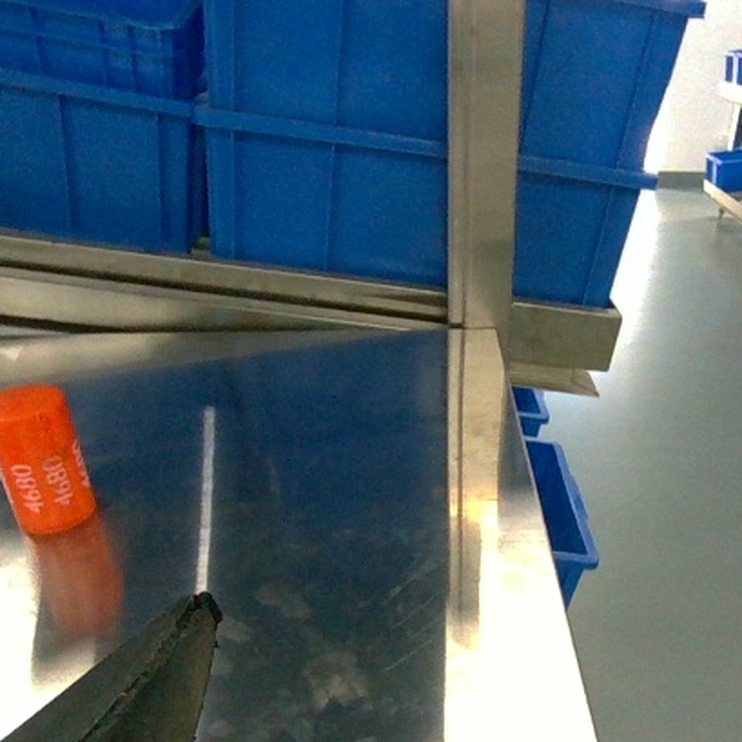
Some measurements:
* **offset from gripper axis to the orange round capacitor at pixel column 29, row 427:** Left by 24.9 centimeters, then down by 12.9 centimeters.
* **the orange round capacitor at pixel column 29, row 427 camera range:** 41.9 centimeters.
